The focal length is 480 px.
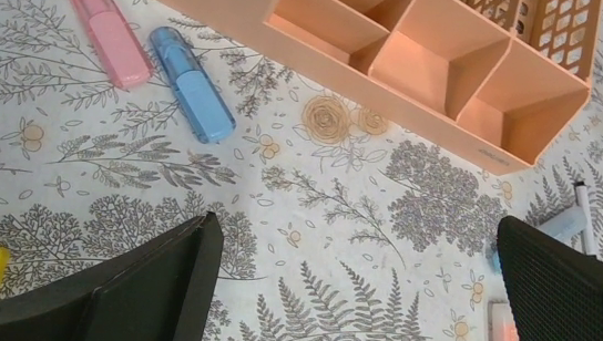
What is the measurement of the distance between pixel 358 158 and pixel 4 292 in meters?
0.238

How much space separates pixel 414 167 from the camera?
15.20 inches

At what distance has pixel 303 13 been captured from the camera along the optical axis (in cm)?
34.4

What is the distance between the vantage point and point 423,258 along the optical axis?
37.2 centimetres

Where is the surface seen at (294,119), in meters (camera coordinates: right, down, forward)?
(-0.004, -0.039, 0.362)

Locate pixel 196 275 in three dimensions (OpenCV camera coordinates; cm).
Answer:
(-2.7, 2.8, 13.1)

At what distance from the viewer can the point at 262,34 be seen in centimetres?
33.7

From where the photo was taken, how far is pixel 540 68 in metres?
0.347

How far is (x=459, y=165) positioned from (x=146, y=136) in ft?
0.817

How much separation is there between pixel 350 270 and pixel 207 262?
0.741 feet

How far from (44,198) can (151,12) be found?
14.1cm

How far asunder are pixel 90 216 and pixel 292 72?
170 millimetres

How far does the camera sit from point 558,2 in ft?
1.432

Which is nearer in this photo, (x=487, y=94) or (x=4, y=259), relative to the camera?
(x=4, y=259)

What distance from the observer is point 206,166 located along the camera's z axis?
1.099 feet

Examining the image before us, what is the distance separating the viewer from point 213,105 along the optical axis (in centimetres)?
33.0

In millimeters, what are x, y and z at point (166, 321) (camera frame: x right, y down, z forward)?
(-30, 34, 112)

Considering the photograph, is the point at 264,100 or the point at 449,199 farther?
the point at 449,199

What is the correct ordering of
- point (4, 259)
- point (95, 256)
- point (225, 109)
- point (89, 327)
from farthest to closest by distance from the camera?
1. point (225, 109)
2. point (95, 256)
3. point (4, 259)
4. point (89, 327)

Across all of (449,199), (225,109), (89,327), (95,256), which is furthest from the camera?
(449,199)

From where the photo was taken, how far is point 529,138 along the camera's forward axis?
38.9 centimetres

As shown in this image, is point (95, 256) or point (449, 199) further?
point (449, 199)
